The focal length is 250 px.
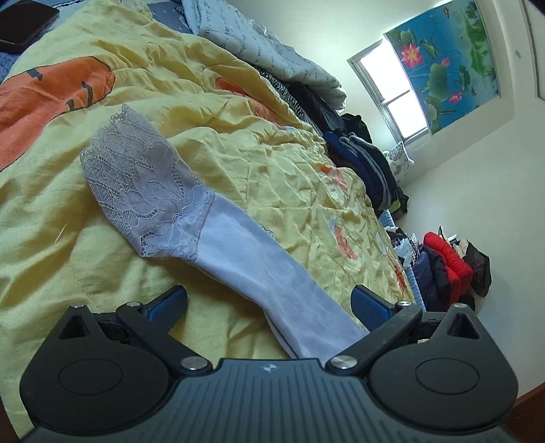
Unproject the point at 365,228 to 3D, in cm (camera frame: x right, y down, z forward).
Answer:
(21.8, 0.5, 54.9)

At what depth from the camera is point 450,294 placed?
54.06 inches

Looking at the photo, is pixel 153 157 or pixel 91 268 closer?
pixel 91 268

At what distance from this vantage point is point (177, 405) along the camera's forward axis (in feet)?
0.142

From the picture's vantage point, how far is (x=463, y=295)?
4.646 feet

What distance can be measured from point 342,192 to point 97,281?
0.488 m

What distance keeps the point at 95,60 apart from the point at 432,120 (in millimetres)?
2787

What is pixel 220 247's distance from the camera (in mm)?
171

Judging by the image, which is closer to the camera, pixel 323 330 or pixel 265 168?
pixel 323 330

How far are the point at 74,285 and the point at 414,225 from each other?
2874 millimetres

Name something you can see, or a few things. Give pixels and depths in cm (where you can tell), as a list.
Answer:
- grey lace cuff (143,191)
- light blanket (266,51): 67.3 cm

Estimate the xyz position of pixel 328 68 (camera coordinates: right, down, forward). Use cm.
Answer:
(47.1, -125.4, 170.8)

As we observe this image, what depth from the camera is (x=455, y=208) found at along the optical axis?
7.083ft

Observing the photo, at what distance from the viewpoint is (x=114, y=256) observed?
0.381ft

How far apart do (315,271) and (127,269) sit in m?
0.209

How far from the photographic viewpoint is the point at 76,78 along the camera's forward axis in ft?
0.397

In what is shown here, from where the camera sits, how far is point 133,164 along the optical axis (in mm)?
137

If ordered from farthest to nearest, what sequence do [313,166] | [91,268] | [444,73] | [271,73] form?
[444,73], [271,73], [313,166], [91,268]
